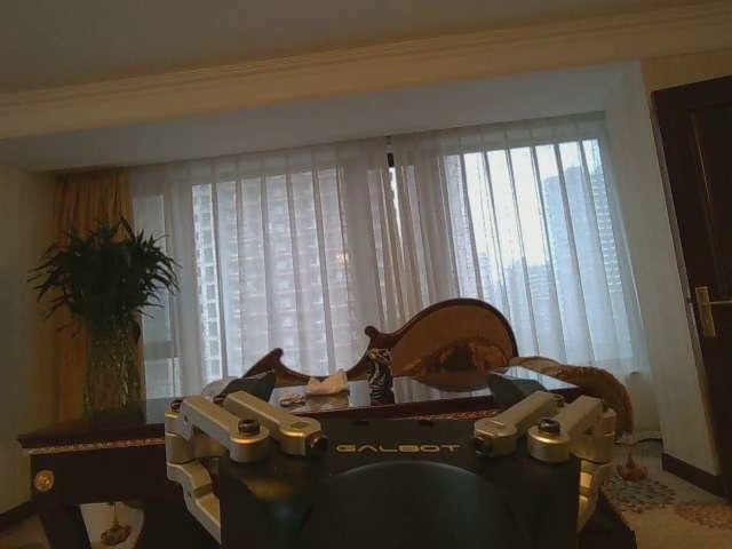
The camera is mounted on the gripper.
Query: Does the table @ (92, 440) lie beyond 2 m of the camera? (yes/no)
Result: no
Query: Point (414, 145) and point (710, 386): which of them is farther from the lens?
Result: My answer is point (414, 145).
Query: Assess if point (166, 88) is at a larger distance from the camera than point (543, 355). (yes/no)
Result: no
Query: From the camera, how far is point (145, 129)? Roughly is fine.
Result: Point (145, 129) sits about 2.5 m away.
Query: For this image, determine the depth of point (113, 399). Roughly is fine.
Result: It's roughly 2.4 m from the lens.
